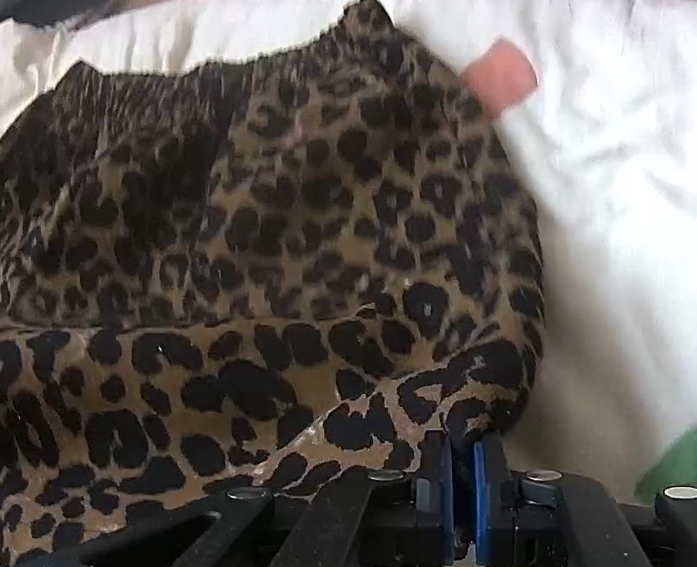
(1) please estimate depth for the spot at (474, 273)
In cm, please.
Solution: 26.7 cm
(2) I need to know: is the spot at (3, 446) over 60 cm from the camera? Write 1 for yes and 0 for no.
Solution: 0
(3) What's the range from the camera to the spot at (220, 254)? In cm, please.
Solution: 32.2 cm
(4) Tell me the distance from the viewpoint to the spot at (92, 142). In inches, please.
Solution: 17.5 in
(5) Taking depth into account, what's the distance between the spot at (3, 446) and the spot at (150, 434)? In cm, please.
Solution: 9.5 cm
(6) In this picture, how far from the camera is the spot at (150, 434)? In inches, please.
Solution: 10.8 in
